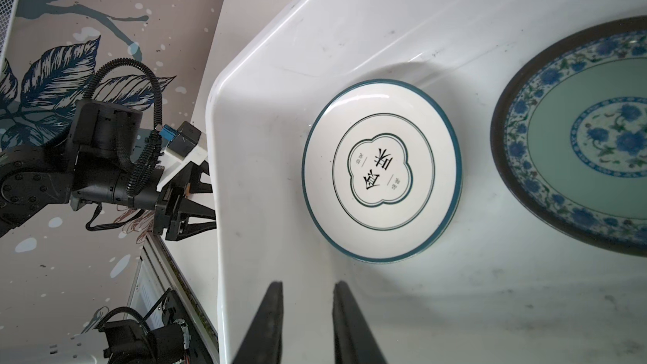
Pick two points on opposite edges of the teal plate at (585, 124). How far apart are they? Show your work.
Real size ~ 14.6 cm
Edges: (585, 30), (585, 241)
Size in pixels = 241 - 30 = 211 px
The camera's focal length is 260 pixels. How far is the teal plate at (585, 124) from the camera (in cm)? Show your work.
Distance from the camera = focal length * real size / size in pixels = 260 * 14.6 / 211 = 18.0 cm
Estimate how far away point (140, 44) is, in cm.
59.9
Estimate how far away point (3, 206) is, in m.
0.273
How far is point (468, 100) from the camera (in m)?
0.255
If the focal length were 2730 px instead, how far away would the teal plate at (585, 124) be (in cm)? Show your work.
Distance from the camera = focal length * real size / size in pixels = 2730 * 14.6 / 211 = 188.9 cm
